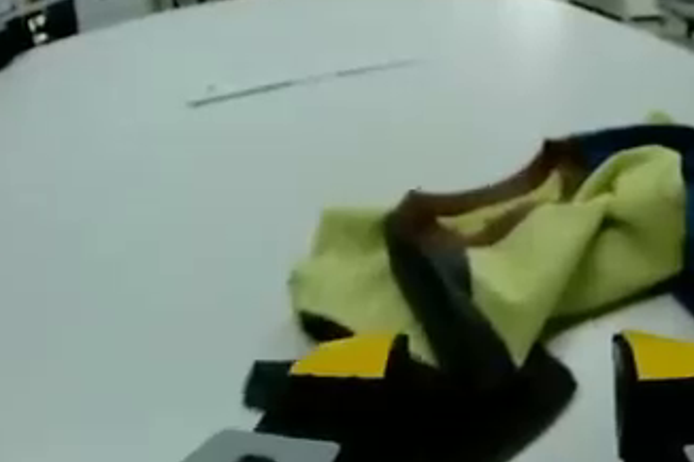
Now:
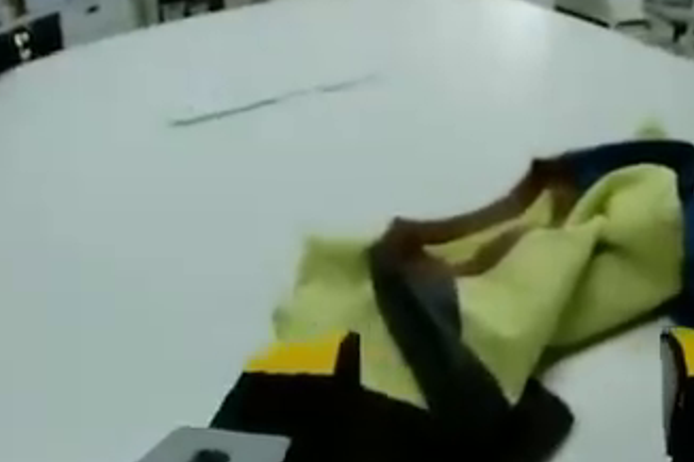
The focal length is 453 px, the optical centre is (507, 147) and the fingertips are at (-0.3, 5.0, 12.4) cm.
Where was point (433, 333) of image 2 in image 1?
[444, 298]
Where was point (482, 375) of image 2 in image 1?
[490, 337]
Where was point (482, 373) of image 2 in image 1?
[490, 336]
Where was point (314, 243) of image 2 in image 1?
[330, 214]
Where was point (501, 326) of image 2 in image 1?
[509, 293]
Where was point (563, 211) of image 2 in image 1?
[571, 189]
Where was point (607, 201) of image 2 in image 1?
[614, 179]
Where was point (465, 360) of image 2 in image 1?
[475, 322]
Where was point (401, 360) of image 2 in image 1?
[413, 322]
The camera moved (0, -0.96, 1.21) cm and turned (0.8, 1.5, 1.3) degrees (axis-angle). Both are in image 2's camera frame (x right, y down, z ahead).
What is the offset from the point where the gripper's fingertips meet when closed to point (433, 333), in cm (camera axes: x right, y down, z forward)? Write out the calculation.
Match in image 1: (444, 298)
Lens distortion: too large to triangulate
Depth: about 17.7 cm
Right of the camera: about -3.1 cm
Down from the camera: about 7.8 cm
From the fingertips = (right, down, depth) - fingertips = (-3.1, 7.8, 17.7) - (-0.3, 5.0, 12.4) = (-2.8, 2.8, 5.3) cm
Between the fingers? no
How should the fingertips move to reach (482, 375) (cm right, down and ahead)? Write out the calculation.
Match in image 1: (490, 337)
Lens distortion: too large to triangulate
Depth: about 16.8 cm
Right of the camera: about -1.0 cm
Down from the camera: about 9.3 cm
From the fingertips = (right, down, depth) - fingertips = (-1.0, 9.3, 16.8) - (-0.3, 5.0, 12.4) = (-0.7, 4.3, 4.4) cm
Between the fingers? no
